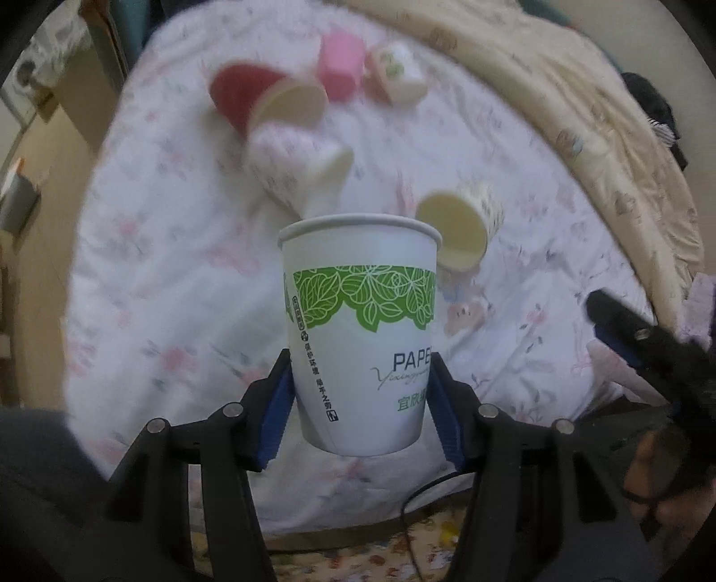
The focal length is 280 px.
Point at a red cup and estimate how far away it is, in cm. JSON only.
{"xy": [249, 93], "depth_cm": 17.8}
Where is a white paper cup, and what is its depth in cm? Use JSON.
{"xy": [359, 276], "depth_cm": 8.6}
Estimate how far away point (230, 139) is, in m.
0.233
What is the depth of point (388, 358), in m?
0.085
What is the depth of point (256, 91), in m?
0.175
